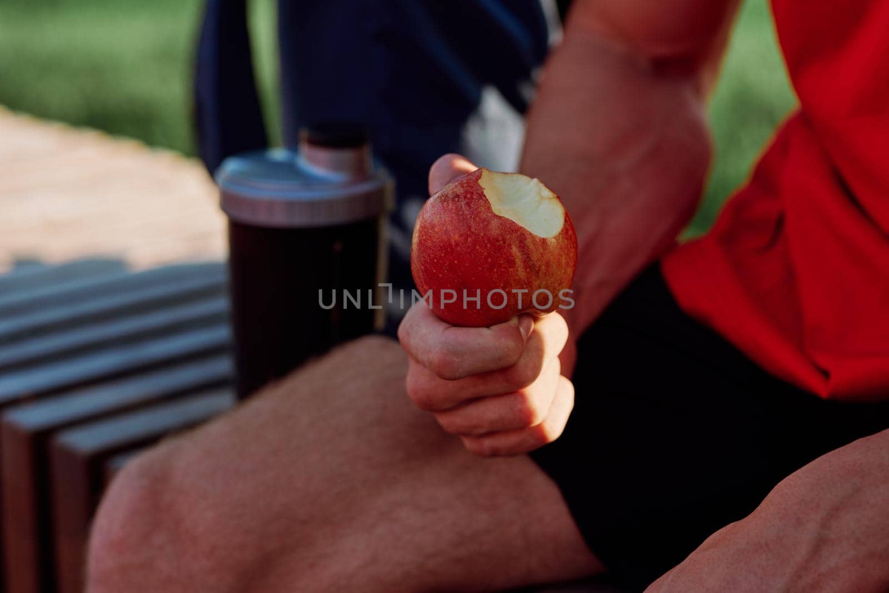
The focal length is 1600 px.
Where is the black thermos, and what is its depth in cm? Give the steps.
Pixel: (304, 248)
Opposite edges: (253, 392), (331, 125)
Apparent span = √((331 - 253)² + (392 - 125)²) = 278 px
Real span ≈ 17.3 cm
Depth = focal length · real span / apparent span = 1600 · 17.3 / 278 = 99.6 cm
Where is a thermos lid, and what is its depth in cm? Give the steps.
Pixel: (306, 182)
Opposite edges: (220, 189), (388, 175)
Apparent span = √((388 - 220)² + (189 - 175)²) = 169 px
Real span ≈ 10.3 cm
Depth = focal length · real span / apparent span = 1600 · 10.3 / 169 = 97.5 cm
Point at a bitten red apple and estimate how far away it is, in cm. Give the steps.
Pixel: (493, 249)
Opposite edges: (411, 262), (576, 238)
Apparent span = √((576 - 411)² + (262 - 238)²) = 167 px
Real span ≈ 7.4 cm
Depth = focal length · real span / apparent span = 1600 · 7.4 / 167 = 70.9 cm
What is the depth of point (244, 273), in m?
1.002
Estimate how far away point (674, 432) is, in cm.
80.4
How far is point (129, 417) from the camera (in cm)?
105.0
